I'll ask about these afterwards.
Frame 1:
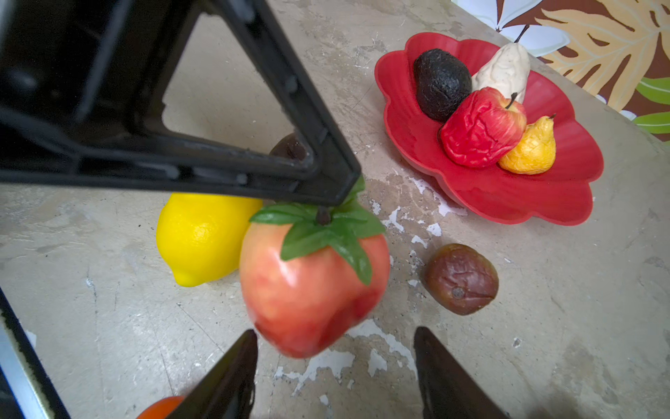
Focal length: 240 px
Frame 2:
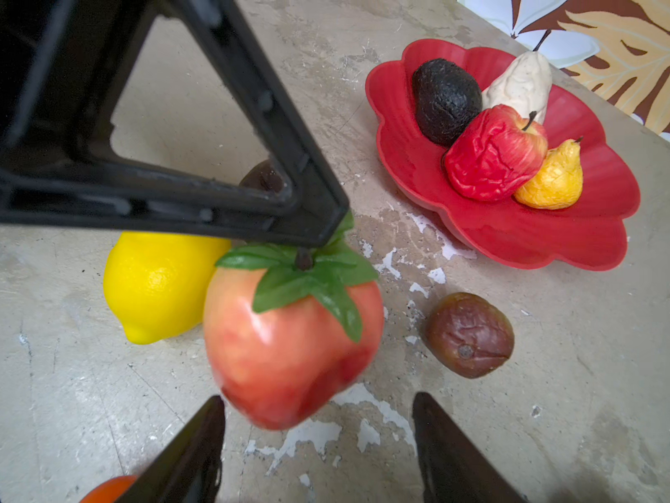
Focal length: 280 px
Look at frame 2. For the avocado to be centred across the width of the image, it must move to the left.
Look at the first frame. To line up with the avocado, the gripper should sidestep right.
